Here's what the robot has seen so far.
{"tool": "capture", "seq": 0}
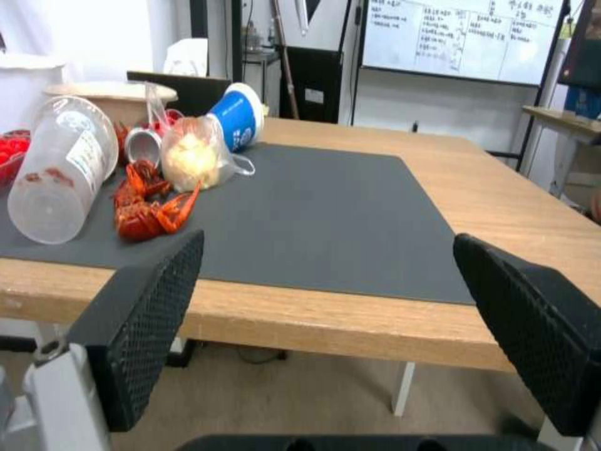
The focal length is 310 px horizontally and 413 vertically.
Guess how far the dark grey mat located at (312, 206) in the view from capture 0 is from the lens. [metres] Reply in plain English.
That's 0.378 m.
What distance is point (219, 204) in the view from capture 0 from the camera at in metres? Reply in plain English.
Depth: 0.370 m.
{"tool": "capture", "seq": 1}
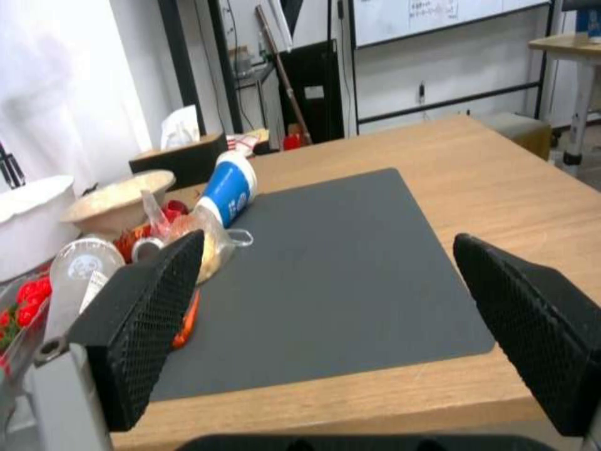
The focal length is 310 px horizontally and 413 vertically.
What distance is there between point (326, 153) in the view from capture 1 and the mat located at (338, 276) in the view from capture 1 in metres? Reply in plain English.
Around 0.415 m, point to point.
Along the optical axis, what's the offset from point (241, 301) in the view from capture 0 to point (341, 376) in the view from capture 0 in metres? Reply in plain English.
About 0.921 m further away.
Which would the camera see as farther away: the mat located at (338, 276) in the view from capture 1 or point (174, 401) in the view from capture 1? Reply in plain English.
Looks like the mat located at (338, 276) in the view from capture 1.
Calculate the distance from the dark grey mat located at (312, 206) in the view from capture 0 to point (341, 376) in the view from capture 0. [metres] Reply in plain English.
Looks like 0.906 m.
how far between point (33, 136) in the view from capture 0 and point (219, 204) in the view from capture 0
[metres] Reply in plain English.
Close to 0.193 m.
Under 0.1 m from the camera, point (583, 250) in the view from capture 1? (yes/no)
No
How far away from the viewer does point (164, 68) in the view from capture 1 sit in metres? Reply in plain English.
Estimated at 0.917 m.
